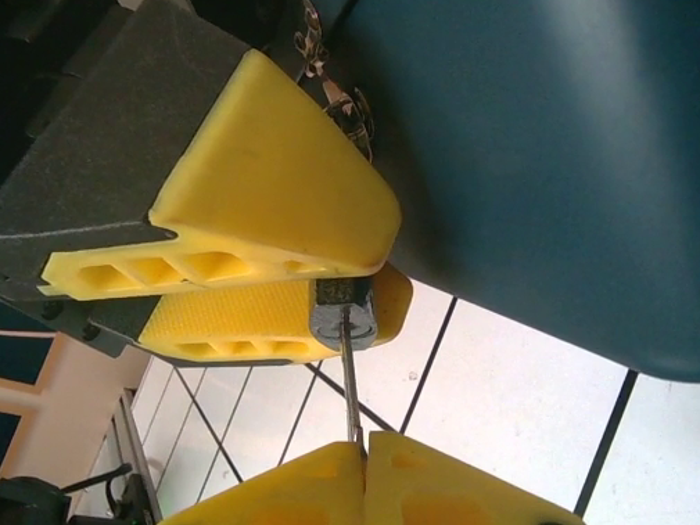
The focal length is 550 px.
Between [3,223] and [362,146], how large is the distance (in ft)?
0.206

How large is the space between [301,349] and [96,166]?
0.066m

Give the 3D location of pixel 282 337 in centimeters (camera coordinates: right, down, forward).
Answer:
(-1.6, 1.7, 12.6)

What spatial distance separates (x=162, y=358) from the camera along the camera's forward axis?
0.472 feet

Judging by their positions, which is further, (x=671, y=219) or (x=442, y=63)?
(x=442, y=63)

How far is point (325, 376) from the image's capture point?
1.136 ft

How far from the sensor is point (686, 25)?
0.046m

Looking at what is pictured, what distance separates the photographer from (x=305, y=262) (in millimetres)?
89

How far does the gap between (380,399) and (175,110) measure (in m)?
0.232

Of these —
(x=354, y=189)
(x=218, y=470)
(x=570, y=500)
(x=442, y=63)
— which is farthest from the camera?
(x=218, y=470)

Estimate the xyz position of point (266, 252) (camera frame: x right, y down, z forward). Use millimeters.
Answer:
(-13, -2, 86)

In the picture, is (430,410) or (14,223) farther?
(430,410)

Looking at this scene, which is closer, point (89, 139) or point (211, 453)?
point (89, 139)

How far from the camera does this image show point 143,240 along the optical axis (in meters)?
0.082

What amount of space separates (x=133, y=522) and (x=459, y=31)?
552mm

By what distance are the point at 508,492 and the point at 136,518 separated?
0.533 m

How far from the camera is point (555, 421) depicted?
0.203 meters

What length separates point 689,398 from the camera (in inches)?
6.63

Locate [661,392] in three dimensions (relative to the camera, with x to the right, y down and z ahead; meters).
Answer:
(0.101, 0.042, 0.176)

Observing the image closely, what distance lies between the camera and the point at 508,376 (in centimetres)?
22.9

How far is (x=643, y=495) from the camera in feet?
0.555

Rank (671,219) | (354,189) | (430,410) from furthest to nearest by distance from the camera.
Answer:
(430,410)
(354,189)
(671,219)

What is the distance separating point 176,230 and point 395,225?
0.037 metres
